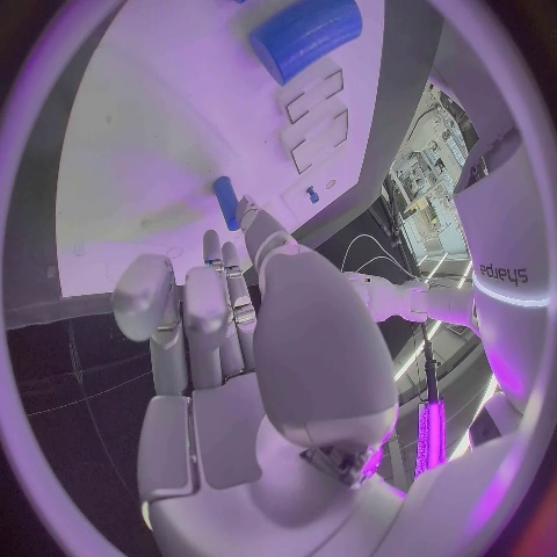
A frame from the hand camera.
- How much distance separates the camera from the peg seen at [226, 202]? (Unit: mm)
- The camera is 127 millimetres from the peg seen at [226, 202].
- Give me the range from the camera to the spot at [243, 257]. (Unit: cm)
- I'd estimate 33.8 centimetres.
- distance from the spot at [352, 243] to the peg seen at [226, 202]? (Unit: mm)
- The distance is about 698 millimetres.
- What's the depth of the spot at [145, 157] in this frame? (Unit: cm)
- The camera is 7.9 centimetres from the spot at [145, 157].
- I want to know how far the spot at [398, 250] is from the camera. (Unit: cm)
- 62.2 centimetres.
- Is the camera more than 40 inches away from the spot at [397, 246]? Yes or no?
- No
